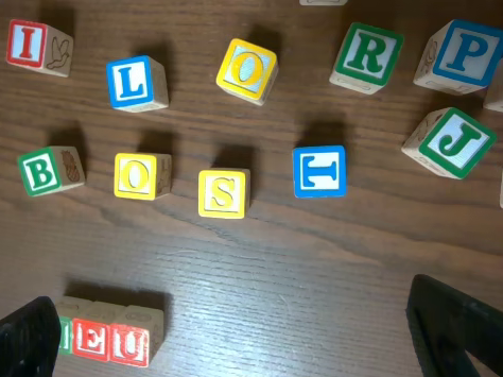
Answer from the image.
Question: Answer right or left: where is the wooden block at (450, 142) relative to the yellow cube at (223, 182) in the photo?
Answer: Right

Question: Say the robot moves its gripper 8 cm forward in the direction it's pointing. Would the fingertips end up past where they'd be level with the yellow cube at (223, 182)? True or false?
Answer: False

